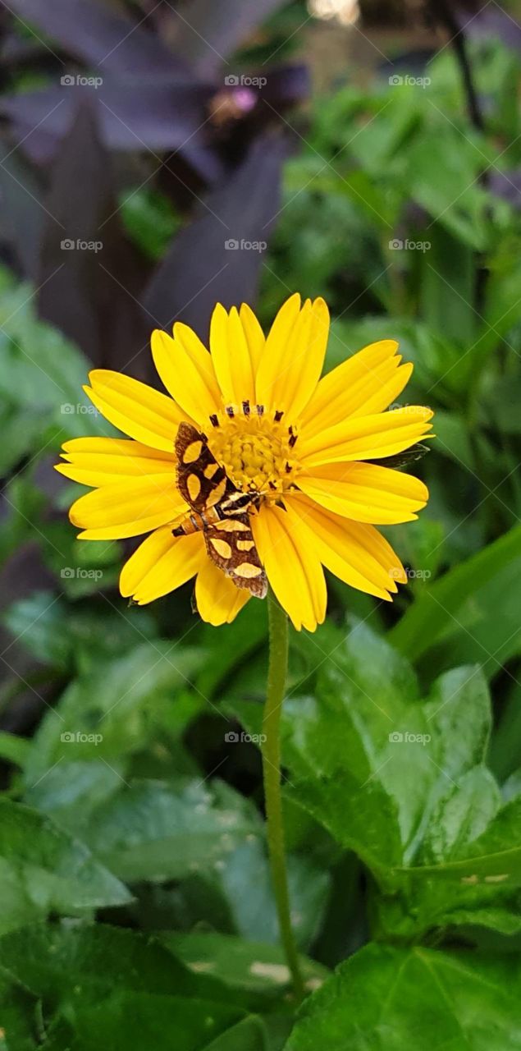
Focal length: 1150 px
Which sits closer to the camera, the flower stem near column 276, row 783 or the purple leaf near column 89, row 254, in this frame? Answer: flower stem
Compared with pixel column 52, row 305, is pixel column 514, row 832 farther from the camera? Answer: No.
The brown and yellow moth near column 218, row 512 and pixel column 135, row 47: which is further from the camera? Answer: pixel column 135, row 47
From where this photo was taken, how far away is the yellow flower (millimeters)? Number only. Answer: 96
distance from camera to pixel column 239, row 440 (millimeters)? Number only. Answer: 97
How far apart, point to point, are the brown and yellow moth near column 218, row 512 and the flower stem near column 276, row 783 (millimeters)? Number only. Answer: 26
